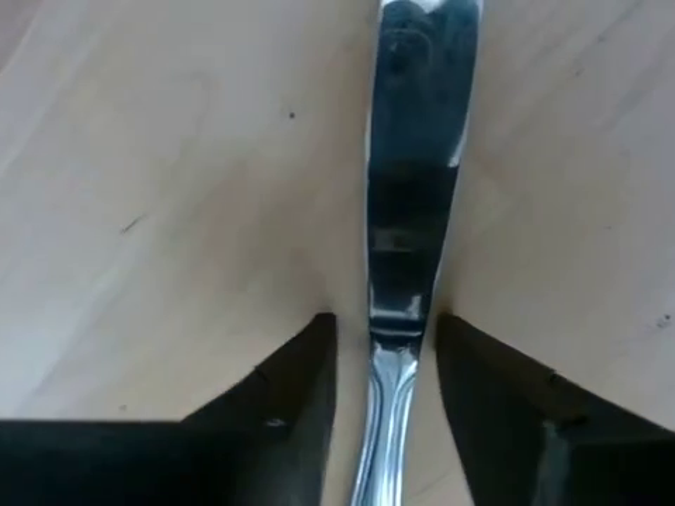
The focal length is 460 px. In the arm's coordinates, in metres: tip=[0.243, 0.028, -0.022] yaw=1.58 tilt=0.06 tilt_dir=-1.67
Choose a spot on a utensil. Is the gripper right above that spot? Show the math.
Utensil: at (428, 27)
Spot straight below the gripper: (372, 336)
Error right in the image ≈ 0.008 m
Error up in the image ≈ 0.065 m
Image right, in the arm's axes = (cos(yaw), sin(yaw)) = (cos(1.58), sin(1.58)) = (-0.009, 1.000)
Image up, in the arm's axes = (-sin(yaw), cos(yaw)) = (-1.000, -0.009)
Move = error right × image right + error up × image up = 0.008 × (-0.009, 1.000) + 0.065 × (-1.000, -0.009) = (-0.065, 0.007) m
Target = tip + move = (0.243, 0.028) + (-0.065, 0.007) = (0.178, 0.035) m
Distance to move = √((-0.065)² + 0.007²) = 0.065 m
Lined up (within 0.02 m)? 0.065 ≥ 0.02, so no
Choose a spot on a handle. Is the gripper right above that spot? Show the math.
Handle: at (393, 360)
Spot straight below the gripper: (372, 336)
Error right in the image ≈ 0.004 m
Error up in the image ≈ 0.002 m
Image right, in the arm's axes = (cos(yaw), sin(yaw)) = (cos(1.58), sin(1.58)) = (-0.009, 1.000)
Image up, in the arm's axes = (-sin(yaw), cos(yaw)) = (-1.000, -0.009)
Move = error right × image right + error up × image up = 0.004 × (-0.009, 1.000) + 0.002 × (-1.000, -0.009) = (-0.002, 0.004) m
Target = tip + move = (0.243, 0.028) + (-0.002, 0.004) = (0.241, 0.032) m
Distance to move = √((-0.002)² + 0.004²) = 0.004 m
Lined up (within 0.02 m)? 0.004 < 0.02, so yes
